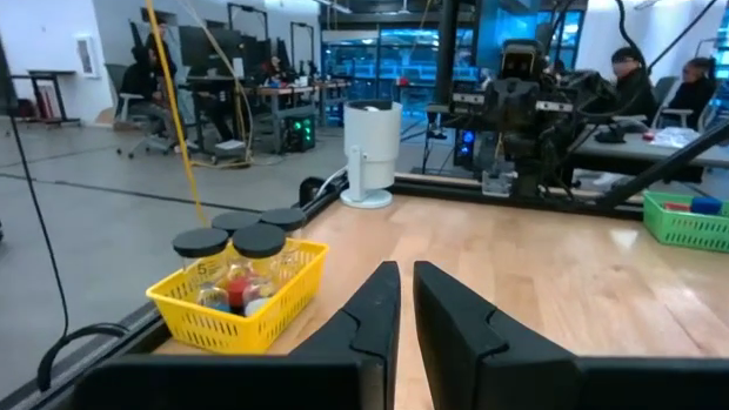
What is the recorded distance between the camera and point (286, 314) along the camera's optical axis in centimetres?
36.6

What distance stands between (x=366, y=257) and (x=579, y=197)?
469mm

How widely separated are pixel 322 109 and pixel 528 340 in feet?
17.650

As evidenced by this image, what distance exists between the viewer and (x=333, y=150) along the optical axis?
479.0cm

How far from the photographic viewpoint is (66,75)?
5059 millimetres

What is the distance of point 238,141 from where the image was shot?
4336mm

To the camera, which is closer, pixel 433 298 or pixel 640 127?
pixel 433 298

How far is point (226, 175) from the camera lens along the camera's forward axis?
3677mm

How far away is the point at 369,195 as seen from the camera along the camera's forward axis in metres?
0.744

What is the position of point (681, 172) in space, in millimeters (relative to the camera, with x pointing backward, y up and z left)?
(-910, 80, -772)

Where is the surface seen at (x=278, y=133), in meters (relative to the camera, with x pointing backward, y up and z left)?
(-4.349, 0.815, 0.981)

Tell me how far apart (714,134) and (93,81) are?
6.306 meters

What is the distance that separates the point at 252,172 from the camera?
378.5 centimetres

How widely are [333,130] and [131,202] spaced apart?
304.9 cm

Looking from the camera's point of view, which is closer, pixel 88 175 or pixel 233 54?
pixel 88 175

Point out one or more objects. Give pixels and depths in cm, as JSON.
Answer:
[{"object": "yellow tray", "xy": [243, 290], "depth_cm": 36.0}]

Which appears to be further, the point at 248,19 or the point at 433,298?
the point at 248,19

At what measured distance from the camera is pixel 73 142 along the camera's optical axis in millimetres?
4747
